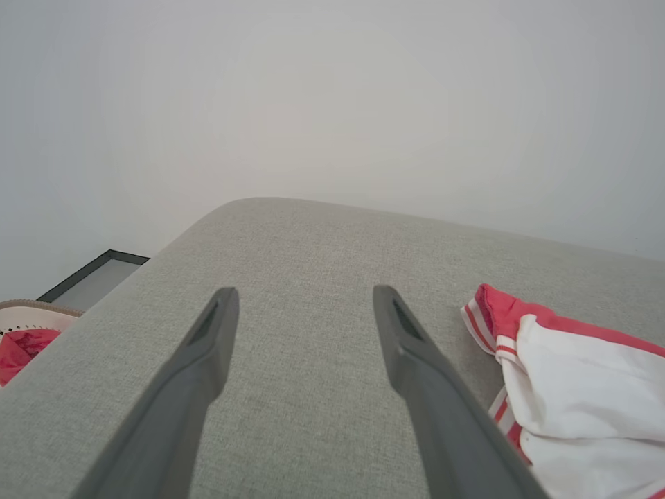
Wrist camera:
What depth does the camera see the surface at (32, 97) at in cm? Reply in plain English.
Answer: Maybe 72 centimeters.
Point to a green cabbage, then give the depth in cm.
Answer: I can't spot any green cabbage.
Compare the depth of the surface at (435, 53) and the garment at (596, 374). Which is farther? Reply in plain English.
Answer: The more distant is the surface at (435, 53).
